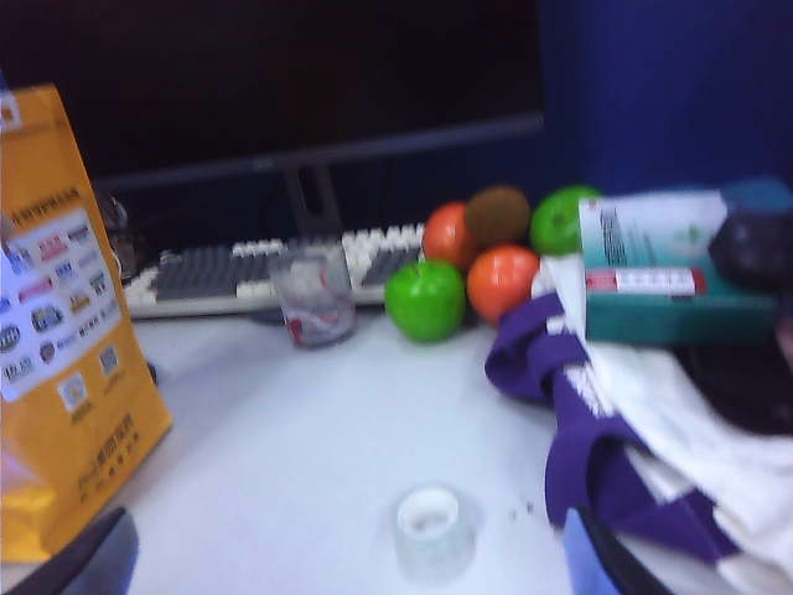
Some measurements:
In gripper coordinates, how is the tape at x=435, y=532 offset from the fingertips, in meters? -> right: 0.024 / down: 0.206 / forward: 0.146
